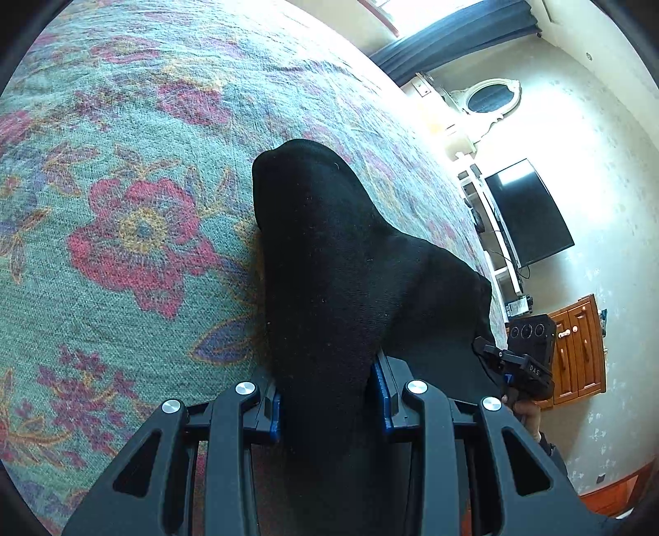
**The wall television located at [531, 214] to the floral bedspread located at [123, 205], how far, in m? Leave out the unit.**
2.100

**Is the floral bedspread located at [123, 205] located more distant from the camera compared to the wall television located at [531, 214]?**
No.

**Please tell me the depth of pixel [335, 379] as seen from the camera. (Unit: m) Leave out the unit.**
0.090

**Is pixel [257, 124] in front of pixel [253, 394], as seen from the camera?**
No.

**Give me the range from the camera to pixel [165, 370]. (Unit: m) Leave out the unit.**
0.078

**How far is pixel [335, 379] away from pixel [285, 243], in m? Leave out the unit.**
0.057

